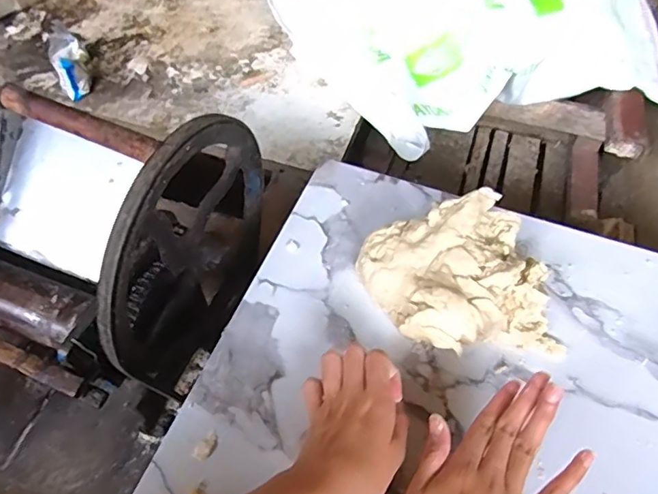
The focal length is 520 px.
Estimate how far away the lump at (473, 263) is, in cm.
45.9
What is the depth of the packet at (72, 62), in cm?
93.0
